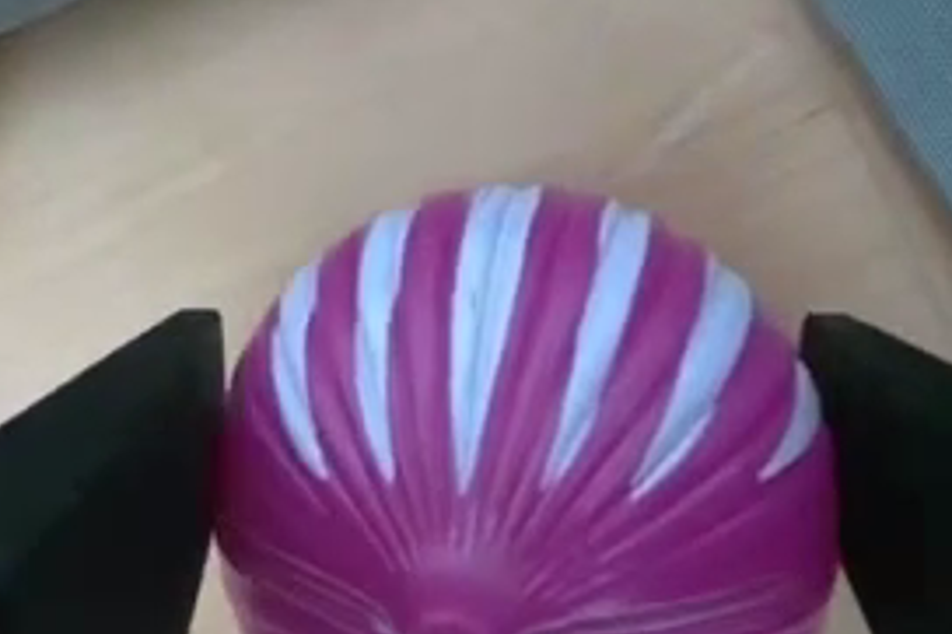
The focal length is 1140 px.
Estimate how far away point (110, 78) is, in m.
0.131
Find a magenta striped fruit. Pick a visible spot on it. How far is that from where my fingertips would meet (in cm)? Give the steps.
Where the fingertips would meet: at (534, 376), depth ≈ 11.0 cm
Magenta striped fruit: at (526, 478), depth ≈ 7.9 cm
Forward = object depth − fingertip depth = 7.9 − 11.0 = -3.1 cm
Right of the fingertips ≈ -0.3 cm
Down from the fingertips ≈ 0.2 cm
Straight-line distance = √(forward² + right² + down²) = √((-3.1)² + (-0.3)² + 0.2²) = 3.1 cm
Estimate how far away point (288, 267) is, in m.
0.128
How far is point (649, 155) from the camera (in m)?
0.119
